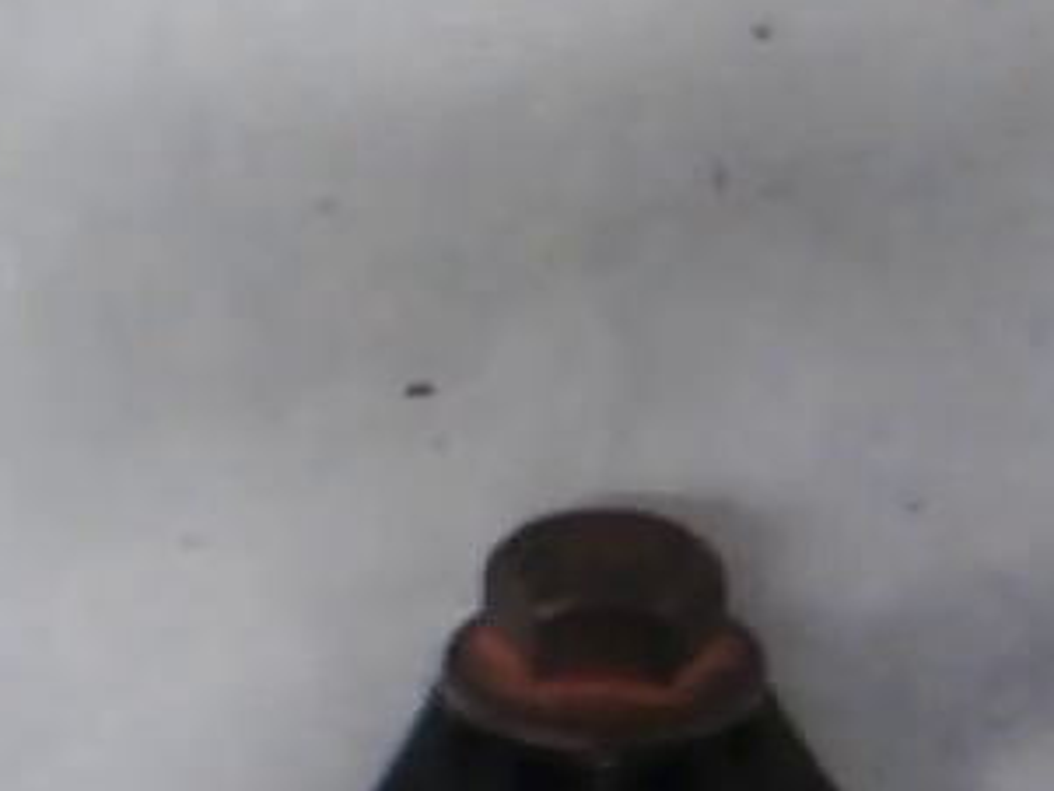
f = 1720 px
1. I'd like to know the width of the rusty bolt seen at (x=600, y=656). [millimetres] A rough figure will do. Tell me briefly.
For the rusty bolt seen at (x=600, y=656), the width is 18 mm.
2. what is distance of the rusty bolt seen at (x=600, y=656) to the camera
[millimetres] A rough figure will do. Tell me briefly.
The depth of the rusty bolt seen at (x=600, y=656) is 103 mm.
